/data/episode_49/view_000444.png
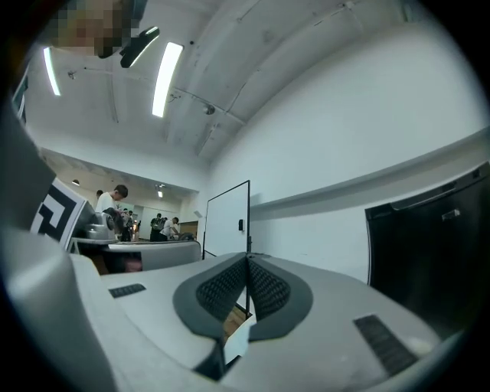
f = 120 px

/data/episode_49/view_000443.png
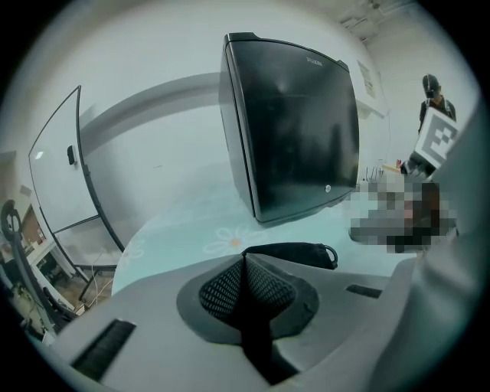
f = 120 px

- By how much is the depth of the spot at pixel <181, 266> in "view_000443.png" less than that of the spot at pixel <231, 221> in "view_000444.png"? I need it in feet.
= 3.4
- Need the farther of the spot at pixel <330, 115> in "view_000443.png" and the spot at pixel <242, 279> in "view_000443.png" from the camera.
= spot at pixel <330, 115> in "view_000443.png"
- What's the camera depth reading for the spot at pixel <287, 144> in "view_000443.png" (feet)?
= 0.7
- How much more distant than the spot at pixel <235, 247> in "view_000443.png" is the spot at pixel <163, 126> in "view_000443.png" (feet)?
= 1.2
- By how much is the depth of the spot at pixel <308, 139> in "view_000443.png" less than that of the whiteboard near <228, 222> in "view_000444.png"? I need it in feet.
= 3.6
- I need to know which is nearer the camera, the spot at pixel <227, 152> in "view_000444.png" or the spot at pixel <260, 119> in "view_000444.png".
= spot at pixel <260, 119> in "view_000444.png"
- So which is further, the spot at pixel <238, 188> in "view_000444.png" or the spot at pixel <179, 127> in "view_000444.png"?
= spot at pixel <179, 127> in "view_000444.png"
